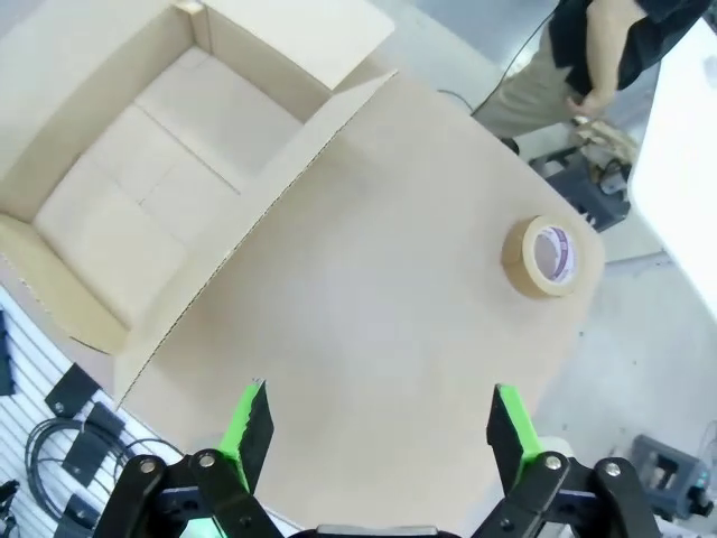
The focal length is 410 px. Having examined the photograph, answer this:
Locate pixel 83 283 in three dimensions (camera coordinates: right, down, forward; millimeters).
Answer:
(-348, 5, 428)

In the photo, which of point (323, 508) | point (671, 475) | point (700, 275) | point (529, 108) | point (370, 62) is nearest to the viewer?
point (323, 508)

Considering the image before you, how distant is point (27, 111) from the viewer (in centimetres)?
32.2

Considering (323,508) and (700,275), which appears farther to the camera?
(700,275)

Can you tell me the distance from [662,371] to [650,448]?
44.8 centimetres

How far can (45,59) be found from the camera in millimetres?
317

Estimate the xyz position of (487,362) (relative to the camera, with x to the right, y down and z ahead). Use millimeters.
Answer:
(172, 112, 522)

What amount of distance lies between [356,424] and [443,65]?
1621 mm

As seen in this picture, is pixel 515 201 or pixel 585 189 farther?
pixel 585 189

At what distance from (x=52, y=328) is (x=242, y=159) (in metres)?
0.335

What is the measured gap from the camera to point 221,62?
491 millimetres

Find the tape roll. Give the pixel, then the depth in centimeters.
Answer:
(549, 256), 51.9 centimeters

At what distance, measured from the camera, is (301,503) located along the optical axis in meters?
0.454

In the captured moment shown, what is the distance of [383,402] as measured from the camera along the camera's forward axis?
48.9 centimetres

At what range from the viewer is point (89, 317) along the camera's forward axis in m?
0.339

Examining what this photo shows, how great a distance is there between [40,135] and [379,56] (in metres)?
0.471

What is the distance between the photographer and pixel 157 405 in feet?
1.424

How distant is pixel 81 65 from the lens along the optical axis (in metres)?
0.343

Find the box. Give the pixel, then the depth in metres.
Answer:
[134, 213], 0.450 metres
